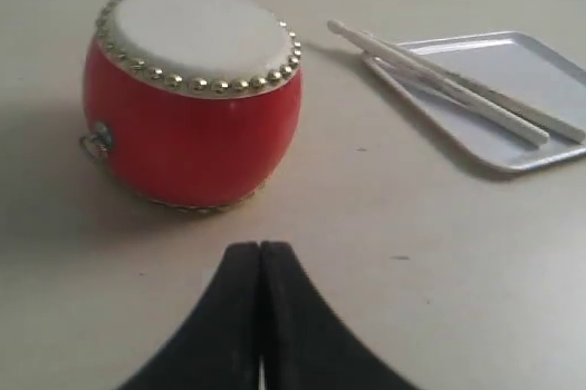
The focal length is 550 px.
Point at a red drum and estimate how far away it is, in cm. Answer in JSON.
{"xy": [192, 69], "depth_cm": 28.7}
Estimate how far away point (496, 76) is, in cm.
57.6
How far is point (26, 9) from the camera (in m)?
0.51
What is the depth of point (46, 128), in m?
0.39
